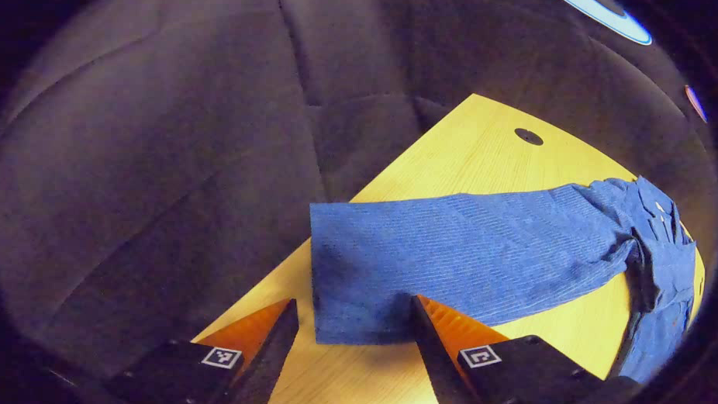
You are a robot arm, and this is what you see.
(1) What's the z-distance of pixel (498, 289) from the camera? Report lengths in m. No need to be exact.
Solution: Pixel (498, 289) sits about 0.15 m away.
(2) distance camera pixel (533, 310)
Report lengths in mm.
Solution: About 132 mm.
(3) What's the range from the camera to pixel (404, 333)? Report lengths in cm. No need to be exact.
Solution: Around 14 cm.
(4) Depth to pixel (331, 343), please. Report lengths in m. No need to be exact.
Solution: That's 0.13 m.
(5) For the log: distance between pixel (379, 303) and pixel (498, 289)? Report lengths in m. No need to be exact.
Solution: Roughly 0.09 m in a straight line.
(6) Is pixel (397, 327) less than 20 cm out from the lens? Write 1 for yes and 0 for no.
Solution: 1
